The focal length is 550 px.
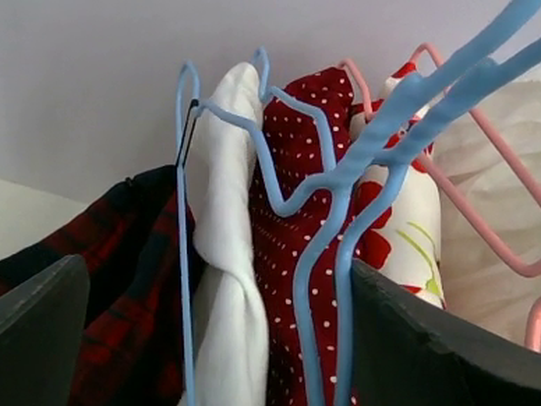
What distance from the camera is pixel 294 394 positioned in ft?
0.803

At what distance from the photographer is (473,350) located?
88 millimetres

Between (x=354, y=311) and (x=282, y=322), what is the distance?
0.410 ft

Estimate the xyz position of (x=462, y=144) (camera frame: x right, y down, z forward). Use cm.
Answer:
(11.1, -3.4, 32.8)

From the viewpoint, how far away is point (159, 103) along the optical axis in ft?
1.618

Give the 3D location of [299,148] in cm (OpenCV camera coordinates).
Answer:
(1.6, -3.2, 32.1)

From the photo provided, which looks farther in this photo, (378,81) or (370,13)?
(378,81)

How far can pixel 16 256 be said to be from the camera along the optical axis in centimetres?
32.7

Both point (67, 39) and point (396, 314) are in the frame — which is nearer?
point (396, 314)

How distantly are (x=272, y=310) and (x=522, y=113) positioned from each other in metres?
0.177

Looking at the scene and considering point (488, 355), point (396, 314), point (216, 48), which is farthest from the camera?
point (216, 48)

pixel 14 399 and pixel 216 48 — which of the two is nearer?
pixel 14 399

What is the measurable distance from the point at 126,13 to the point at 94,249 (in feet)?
0.647

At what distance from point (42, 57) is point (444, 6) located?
1.081ft

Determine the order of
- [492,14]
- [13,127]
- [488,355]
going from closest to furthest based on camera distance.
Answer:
[488,355]
[492,14]
[13,127]

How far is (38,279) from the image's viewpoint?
0.120 meters

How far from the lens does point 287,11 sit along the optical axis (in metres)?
0.400

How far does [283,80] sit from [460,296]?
23.2cm

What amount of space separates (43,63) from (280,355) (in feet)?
1.168

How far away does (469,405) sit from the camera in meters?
0.078

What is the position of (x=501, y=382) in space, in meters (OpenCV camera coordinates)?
(0.029, 0.023, 0.070)

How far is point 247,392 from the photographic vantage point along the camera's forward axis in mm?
233

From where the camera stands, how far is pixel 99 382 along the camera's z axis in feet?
0.967
